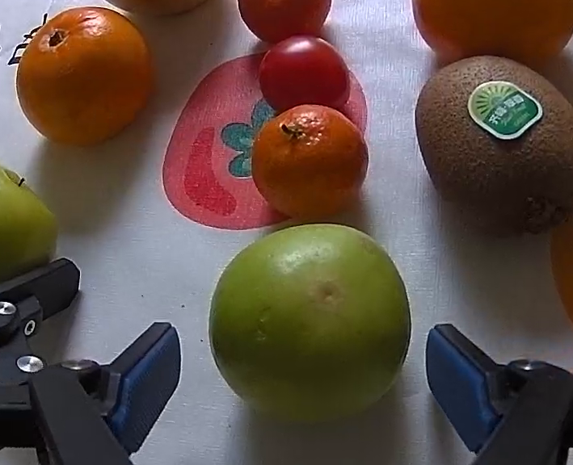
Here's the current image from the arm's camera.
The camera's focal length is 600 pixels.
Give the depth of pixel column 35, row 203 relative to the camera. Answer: Close to 19.2 centimeters.
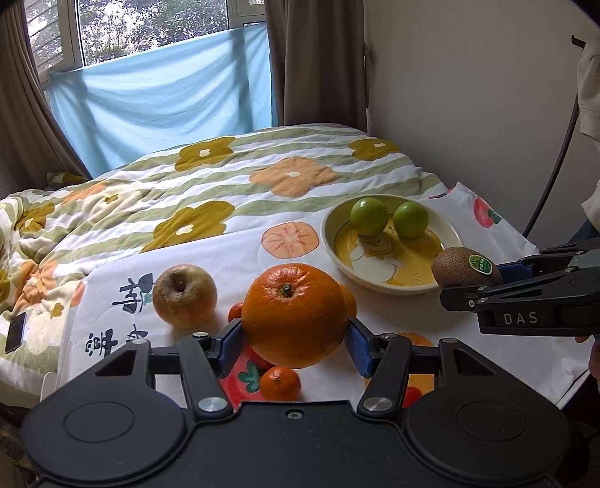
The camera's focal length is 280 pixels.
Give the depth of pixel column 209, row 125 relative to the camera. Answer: Close to 141.9 centimeters.
